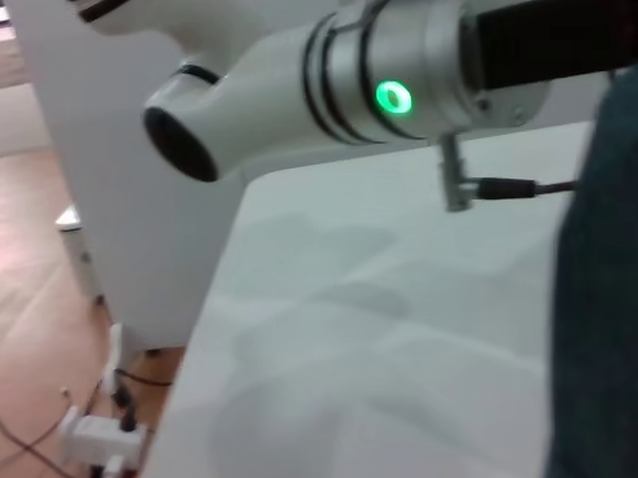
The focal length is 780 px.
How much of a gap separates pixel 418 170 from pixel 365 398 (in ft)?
1.02

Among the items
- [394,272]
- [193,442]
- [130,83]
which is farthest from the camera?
[130,83]

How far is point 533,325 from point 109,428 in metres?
1.43

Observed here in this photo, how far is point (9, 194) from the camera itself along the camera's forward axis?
127.04 inches

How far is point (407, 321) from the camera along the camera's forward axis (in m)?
0.45

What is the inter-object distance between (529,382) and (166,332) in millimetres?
1597

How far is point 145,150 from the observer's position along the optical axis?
5.202 feet

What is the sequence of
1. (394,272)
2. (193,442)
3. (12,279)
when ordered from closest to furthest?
1. (193,442)
2. (394,272)
3. (12,279)

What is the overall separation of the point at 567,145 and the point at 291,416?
1.293 ft

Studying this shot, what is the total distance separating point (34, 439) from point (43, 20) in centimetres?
90.8

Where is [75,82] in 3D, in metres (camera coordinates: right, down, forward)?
(-0.469, -0.304, 1.549)

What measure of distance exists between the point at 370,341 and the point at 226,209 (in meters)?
1.18

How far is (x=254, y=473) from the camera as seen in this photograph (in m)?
0.35

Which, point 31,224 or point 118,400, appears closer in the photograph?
point 118,400

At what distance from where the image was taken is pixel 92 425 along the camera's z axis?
1.70 meters

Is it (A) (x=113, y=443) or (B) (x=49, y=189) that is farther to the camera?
(B) (x=49, y=189)

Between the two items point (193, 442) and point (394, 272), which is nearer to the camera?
point (193, 442)

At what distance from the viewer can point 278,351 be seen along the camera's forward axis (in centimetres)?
44.1

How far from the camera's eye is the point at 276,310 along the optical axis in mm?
484

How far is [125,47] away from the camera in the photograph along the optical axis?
1.47 meters

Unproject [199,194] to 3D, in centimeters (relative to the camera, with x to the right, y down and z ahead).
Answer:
(-24.2, -8.9, 159.8)

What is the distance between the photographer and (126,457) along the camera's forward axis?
1654 millimetres

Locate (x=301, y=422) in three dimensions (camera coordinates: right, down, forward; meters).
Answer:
(-0.008, 0.088, 0.380)
